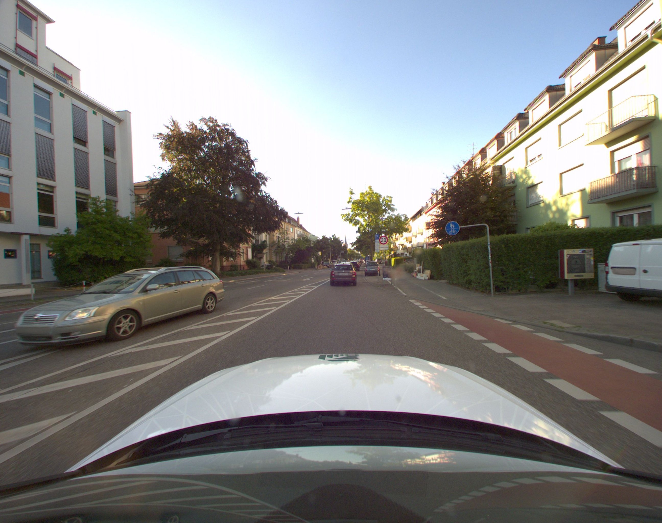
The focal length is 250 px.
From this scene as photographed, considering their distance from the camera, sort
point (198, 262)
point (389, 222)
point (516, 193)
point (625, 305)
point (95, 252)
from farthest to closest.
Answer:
point (198, 262) > point (389, 222) > point (516, 193) > point (95, 252) > point (625, 305)

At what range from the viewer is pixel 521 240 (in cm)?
986

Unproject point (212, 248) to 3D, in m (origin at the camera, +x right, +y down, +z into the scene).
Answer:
(-16.98, -1.61, 34.22)

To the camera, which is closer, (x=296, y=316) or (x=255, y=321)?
(x=255, y=321)

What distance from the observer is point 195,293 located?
723 centimetres

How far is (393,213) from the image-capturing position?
31.3m

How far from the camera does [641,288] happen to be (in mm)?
6590

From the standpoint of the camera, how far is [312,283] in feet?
60.1

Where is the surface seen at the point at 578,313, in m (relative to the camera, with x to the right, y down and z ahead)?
(6.41, 1.40, 6.53)

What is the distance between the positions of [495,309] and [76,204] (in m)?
30.4

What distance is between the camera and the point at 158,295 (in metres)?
5.99

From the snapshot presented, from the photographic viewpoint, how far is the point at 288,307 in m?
8.56

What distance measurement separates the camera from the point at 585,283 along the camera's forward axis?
11076mm

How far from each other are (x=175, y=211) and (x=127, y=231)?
390 centimetres

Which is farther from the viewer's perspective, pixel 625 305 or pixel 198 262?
pixel 198 262

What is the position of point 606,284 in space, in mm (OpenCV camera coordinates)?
(8186, 724, 7471)

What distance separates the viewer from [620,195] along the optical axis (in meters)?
11.1

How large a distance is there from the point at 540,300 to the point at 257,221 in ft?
86.3

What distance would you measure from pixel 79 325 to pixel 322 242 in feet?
190

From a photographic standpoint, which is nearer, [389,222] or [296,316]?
[296,316]

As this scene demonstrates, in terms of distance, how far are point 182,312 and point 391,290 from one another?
9.94m

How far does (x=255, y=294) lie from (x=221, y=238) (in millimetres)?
14634

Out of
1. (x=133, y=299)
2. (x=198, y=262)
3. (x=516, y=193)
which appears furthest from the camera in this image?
(x=198, y=262)
